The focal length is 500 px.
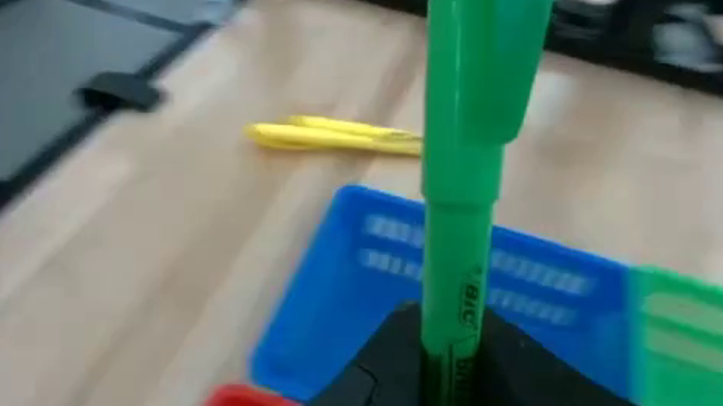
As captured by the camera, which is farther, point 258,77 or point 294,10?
point 294,10

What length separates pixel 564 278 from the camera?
246mm

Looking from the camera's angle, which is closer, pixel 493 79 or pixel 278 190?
pixel 493 79

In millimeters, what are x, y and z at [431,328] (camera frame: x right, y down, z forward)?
(11, 19, 75)

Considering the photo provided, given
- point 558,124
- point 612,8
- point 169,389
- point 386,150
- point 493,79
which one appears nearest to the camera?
point 493,79

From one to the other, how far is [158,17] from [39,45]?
16.65 inches

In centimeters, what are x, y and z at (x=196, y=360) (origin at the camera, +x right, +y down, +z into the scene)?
(-8.1, 7.8, 24.5)

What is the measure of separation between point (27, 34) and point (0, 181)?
6.279ft

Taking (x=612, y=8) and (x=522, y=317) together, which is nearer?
(x=522, y=317)

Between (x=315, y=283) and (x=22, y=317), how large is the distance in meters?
0.154

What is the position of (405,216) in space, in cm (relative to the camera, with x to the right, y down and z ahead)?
(2.3, 0.7, 25.5)

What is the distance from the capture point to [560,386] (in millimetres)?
64

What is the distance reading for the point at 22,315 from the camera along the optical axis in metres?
0.255

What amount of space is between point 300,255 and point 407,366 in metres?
0.227

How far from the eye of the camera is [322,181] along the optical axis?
33.6cm

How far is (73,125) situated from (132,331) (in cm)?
17.6

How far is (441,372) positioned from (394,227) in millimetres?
185

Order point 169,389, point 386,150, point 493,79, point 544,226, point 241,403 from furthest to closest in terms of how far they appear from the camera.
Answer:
point 386,150, point 544,226, point 169,389, point 241,403, point 493,79

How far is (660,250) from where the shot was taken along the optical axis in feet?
1.037

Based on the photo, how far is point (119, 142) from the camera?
1.136ft

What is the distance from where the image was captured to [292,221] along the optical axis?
0.311m

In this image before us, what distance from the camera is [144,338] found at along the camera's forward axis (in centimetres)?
25.1

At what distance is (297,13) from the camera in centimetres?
48.6
